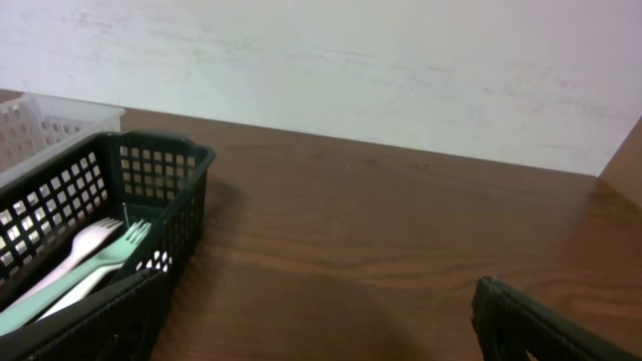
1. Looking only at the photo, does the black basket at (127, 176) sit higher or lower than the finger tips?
higher
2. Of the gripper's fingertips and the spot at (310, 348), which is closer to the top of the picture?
the gripper's fingertips
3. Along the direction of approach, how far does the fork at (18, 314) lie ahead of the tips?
10.0 centimeters
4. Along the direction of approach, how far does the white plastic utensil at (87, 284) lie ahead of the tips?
13.1 centimeters
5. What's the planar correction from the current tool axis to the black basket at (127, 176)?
21.0 centimeters to the left, 7.4 centimeters down
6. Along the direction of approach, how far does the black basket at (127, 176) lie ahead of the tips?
25.0 centimeters
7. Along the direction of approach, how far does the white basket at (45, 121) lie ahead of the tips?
30.0 centimeters
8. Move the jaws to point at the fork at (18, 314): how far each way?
22.0 centimeters to the left, 11.7 centimeters down
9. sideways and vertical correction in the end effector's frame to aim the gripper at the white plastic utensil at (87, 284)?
18.9 centimeters to the left, 11.7 centimeters down
